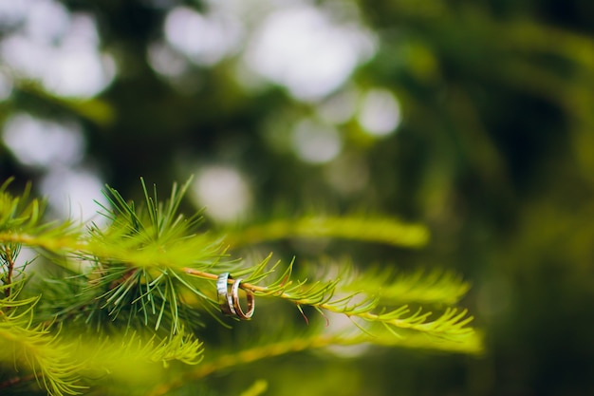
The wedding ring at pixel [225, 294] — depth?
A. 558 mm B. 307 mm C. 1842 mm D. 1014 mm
B
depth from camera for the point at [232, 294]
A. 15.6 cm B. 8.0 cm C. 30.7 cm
C
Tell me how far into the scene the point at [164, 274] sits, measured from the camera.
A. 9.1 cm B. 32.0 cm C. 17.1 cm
B
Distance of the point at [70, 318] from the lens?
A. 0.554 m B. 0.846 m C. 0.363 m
C
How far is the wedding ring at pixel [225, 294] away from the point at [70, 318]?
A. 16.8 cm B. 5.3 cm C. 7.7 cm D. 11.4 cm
D
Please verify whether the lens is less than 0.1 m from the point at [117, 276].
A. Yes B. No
B
